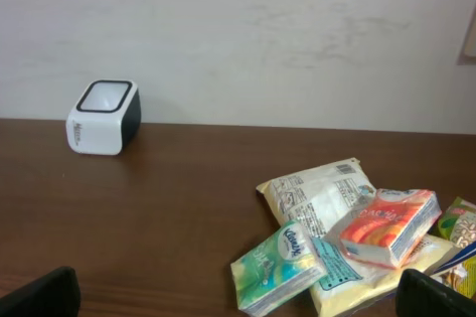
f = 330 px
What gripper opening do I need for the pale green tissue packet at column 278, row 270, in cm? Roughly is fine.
About 7 centimeters across.
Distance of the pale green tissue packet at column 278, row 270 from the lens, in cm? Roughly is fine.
25 centimeters or so.
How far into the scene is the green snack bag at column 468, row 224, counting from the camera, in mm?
The camera is 299 millimeters from the green snack bag at column 468, row 224.
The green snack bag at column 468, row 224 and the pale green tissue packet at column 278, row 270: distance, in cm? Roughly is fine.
Around 19 centimeters, point to point.
